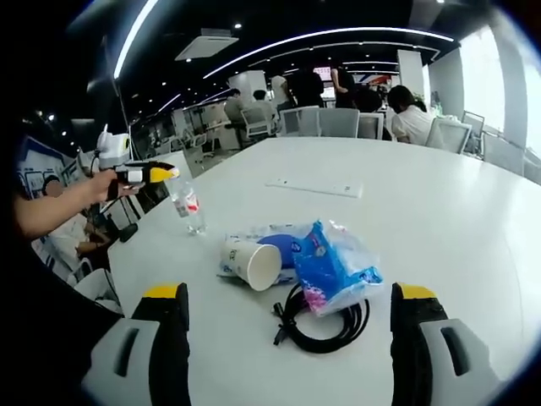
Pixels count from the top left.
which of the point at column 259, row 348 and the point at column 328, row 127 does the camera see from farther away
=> The point at column 328, row 127 is further away.
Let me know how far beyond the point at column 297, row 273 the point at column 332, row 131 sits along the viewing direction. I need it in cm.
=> Approximately 85.0 cm.
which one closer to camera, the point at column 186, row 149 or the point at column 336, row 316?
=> The point at column 336, row 316, it seems.
